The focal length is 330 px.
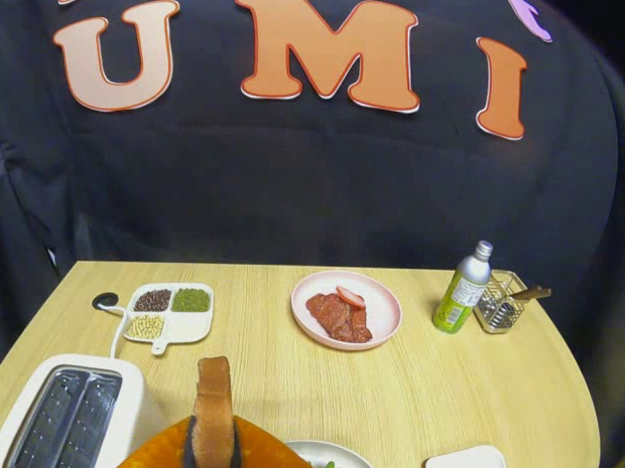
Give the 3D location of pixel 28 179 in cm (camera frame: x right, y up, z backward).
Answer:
(-76.3, 22.2, -66.8)

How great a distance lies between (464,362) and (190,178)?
0.73 meters

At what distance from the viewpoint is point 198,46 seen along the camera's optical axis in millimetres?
568

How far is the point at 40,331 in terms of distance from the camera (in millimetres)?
419

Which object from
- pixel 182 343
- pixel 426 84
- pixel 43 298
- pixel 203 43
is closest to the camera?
pixel 182 343

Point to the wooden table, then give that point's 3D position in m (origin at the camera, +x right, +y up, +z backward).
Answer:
(447, 393), at (0.235, -0.264, -0.437)

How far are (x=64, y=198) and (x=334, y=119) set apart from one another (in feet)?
2.60

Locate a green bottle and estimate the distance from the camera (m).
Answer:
(462,290), 0.535 m

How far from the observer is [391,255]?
844 mm

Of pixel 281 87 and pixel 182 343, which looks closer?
pixel 182 343

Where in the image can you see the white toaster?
[69, 433]

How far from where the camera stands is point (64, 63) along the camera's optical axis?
0.55 m

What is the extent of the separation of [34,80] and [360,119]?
82.5 cm

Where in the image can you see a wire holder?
[502, 302]

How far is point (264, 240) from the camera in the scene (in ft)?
2.69

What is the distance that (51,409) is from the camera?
0.17 m

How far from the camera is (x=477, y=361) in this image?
50.5 centimetres

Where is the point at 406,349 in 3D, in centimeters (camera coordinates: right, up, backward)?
(17.4, -21.5, -52.5)

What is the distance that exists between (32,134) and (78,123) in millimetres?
158

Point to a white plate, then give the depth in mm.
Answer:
(351, 461), 293 mm

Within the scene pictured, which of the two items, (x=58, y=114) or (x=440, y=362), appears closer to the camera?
(x=440, y=362)

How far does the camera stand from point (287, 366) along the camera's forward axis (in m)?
0.46
